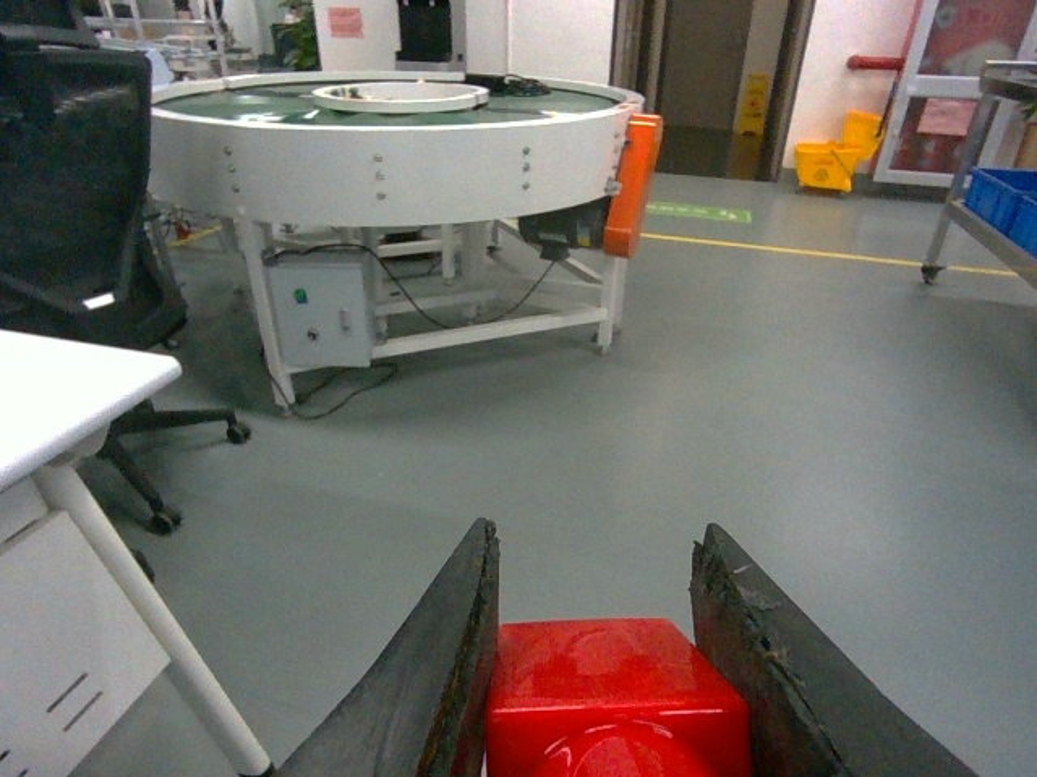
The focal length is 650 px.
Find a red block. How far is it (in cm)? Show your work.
Location: (606, 690)
Edges: (490, 697), (741, 697)
Size in pixels = 741 − 490 = 251 px
True size ≈ 3.1 cm
Depth = focal length × true size ÷ size in pixels = 650 × 3.1 ÷ 251 = 8.0 cm
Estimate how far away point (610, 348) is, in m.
2.474
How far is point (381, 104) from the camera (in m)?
2.058
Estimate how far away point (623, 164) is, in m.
2.011
